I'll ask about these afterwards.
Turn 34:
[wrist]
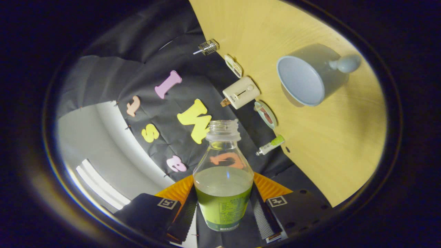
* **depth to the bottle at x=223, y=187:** 84 mm
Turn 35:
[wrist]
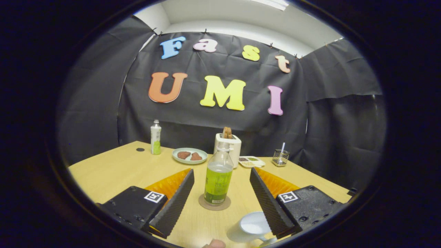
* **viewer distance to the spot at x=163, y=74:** 698 mm
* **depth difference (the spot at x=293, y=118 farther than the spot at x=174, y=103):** 181 mm
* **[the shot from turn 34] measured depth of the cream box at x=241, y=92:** 461 mm
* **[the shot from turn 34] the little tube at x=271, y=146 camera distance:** 638 mm
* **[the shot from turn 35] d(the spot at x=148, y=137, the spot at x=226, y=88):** 723 mm
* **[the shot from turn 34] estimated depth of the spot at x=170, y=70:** 753 mm
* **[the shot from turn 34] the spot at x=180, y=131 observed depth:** 938 mm
